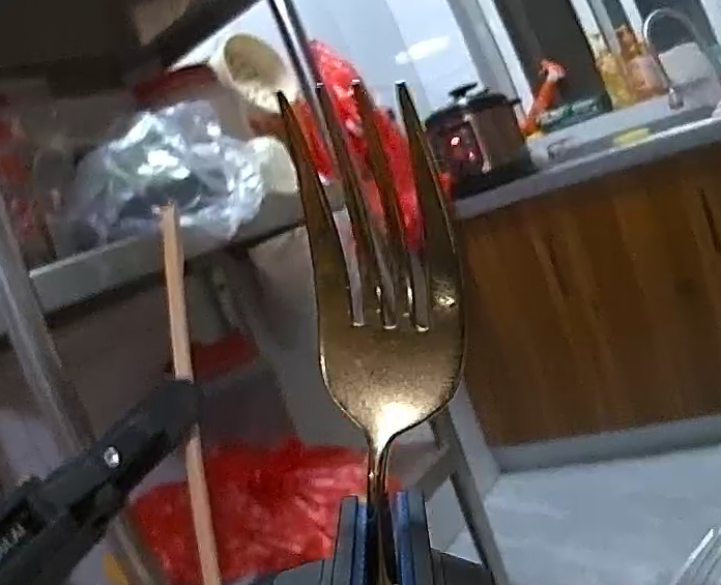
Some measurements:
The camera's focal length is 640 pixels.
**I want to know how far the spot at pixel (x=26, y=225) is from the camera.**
66.9 cm

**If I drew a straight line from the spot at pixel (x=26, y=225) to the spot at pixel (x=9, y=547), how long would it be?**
62.1 cm

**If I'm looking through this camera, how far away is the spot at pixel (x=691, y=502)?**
125.5 cm

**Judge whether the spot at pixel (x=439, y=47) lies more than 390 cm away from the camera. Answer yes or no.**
No

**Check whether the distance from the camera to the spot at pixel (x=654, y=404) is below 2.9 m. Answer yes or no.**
Yes

